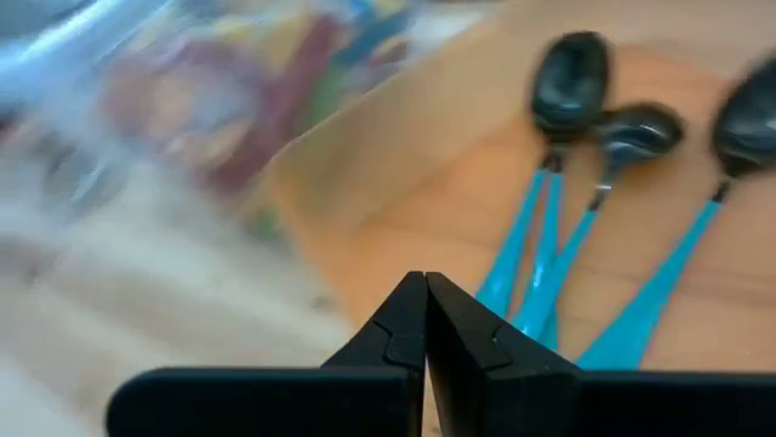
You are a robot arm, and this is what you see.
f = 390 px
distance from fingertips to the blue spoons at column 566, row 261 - 0.105 metres.
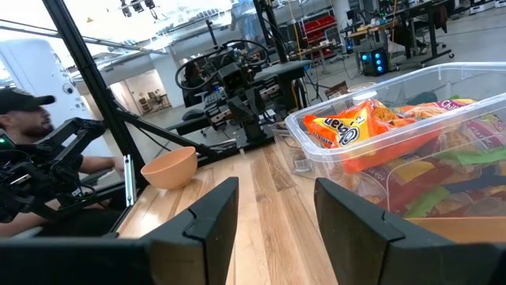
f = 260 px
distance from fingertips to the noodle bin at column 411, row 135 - 0.182 metres.
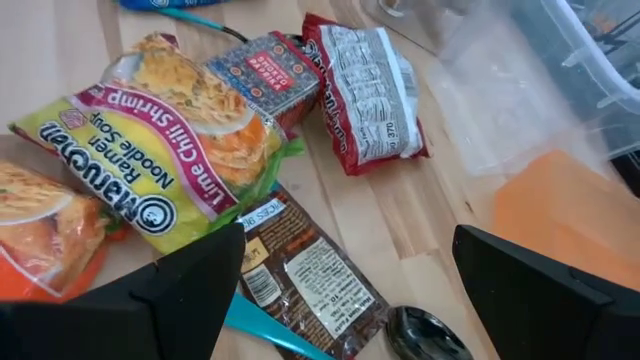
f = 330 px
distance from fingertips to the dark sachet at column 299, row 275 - 0.124 metres.
